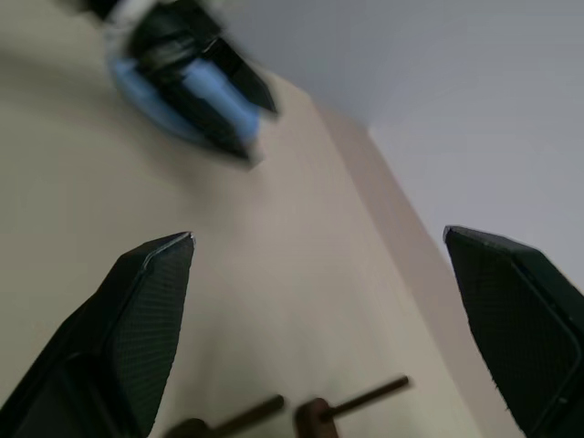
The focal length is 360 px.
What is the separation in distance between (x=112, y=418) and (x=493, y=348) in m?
0.08

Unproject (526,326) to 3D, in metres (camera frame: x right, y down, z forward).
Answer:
(0.046, 0.021, 0.068)

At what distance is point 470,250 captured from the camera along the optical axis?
0.290ft

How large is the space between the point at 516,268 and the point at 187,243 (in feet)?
0.25

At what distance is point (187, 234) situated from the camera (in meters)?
0.10

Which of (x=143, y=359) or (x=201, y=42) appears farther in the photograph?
(x=201, y=42)

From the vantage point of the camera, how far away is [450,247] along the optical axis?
100 millimetres

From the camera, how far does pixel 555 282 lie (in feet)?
0.22

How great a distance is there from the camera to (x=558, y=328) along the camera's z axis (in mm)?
60

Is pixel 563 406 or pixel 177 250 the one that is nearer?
pixel 563 406

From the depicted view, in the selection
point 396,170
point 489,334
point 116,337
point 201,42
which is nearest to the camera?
point 116,337

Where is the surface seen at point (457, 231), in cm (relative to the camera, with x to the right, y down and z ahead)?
(4.6, 0.3, 9.6)

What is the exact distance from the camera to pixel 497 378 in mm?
79

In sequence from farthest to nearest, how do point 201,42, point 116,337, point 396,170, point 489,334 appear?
point 396,170, point 201,42, point 489,334, point 116,337

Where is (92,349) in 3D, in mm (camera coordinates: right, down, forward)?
(-31, 21, 56)

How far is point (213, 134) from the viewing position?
231 mm

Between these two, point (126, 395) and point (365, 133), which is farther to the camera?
point (365, 133)

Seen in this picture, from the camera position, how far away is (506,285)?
73 mm

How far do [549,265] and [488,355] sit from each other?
1.04 inches

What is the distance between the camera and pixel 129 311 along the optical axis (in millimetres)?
63

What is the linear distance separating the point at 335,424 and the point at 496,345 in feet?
0.70

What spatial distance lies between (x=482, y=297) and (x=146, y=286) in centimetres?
7.5
